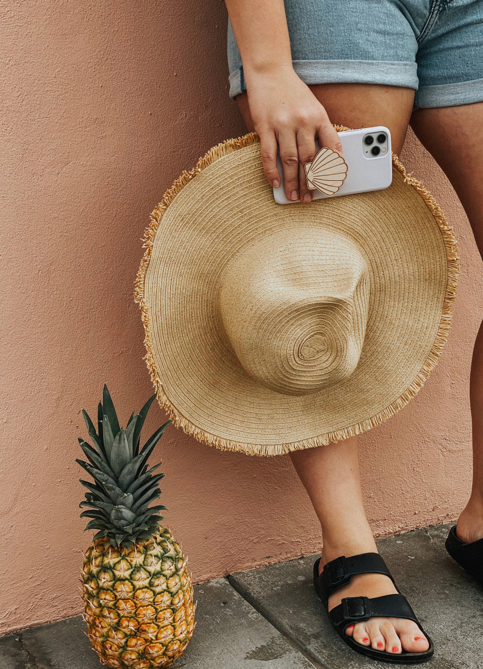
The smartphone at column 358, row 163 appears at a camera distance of 1.001 m.
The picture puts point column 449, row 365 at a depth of 1.378 m.
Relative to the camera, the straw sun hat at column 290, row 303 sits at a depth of 0.957 m.
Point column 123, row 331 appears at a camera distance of 1.162 m.
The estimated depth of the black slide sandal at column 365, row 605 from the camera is 1.041 m.
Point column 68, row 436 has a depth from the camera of 1.140 m.
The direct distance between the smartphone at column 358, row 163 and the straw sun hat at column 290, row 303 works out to 0.193 m.
